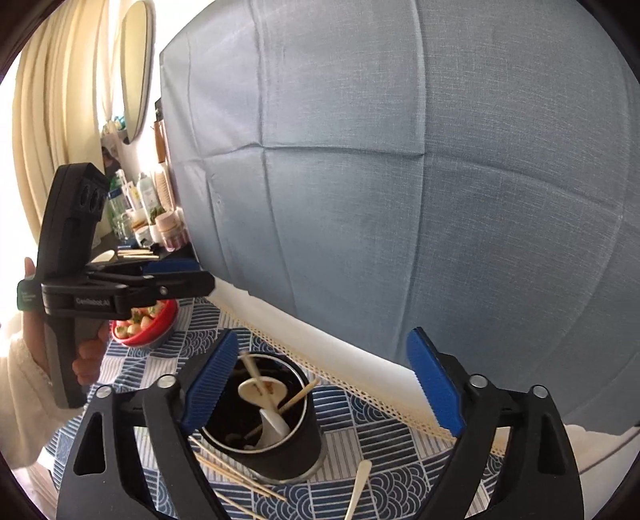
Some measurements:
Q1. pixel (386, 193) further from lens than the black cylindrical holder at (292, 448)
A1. Yes.

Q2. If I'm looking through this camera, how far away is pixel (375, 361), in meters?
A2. Looks like 0.375m.

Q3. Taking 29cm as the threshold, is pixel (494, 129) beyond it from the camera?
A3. No.

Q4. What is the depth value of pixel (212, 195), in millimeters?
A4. Pixel (212, 195) sits about 438mm away.

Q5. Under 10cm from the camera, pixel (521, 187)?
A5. No.

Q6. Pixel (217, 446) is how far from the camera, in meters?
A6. About 0.142m.

